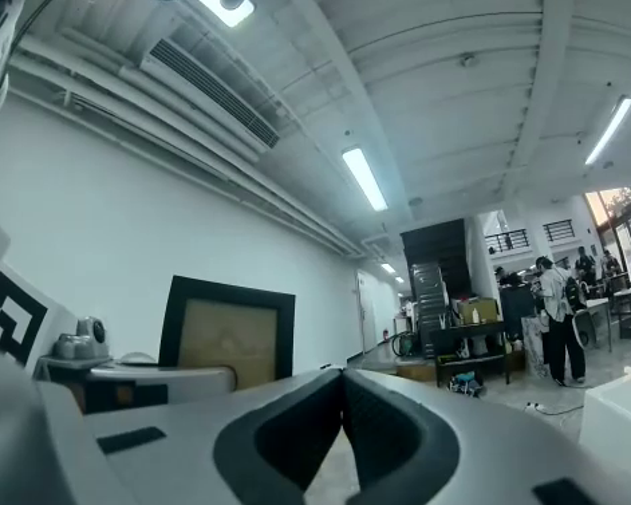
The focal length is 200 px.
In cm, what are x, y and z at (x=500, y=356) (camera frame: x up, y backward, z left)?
(-129.4, -176.8, -235.8)

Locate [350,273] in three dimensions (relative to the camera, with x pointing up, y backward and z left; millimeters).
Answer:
(-501, -4711, -816)

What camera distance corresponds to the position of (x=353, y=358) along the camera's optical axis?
12.186ft

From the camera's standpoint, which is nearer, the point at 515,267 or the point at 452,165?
the point at 452,165

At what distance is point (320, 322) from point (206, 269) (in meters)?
1.941

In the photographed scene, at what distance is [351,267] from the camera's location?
191.37 inches

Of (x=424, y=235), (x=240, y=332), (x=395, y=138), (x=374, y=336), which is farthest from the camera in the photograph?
(x=374, y=336)

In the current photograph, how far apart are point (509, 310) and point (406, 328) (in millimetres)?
5028

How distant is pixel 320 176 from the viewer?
250.1 centimetres

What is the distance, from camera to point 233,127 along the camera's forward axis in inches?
61.79

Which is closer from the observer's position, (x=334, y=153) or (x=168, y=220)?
(x=168, y=220)

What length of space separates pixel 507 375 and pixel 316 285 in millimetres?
3081

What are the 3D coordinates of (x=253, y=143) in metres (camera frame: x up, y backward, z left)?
(0.981, -1.745, 0.564)

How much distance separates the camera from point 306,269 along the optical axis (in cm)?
319.0

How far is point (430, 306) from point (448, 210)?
1.670 meters

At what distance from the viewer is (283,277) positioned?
8.816 ft

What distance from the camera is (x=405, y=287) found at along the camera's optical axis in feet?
24.431

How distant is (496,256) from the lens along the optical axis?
602.1 cm

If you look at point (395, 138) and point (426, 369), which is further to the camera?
point (426, 369)

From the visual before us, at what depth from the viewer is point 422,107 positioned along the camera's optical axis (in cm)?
154.6

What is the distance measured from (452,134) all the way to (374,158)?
2.962 ft

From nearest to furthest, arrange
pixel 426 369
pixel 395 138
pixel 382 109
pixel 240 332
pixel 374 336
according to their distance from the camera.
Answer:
1. pixel 240 332
2. pixel 382 109
3. pixel 395 138
4. pixel 426 369
5. pixel 374 336

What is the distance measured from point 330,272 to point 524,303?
11.258ft
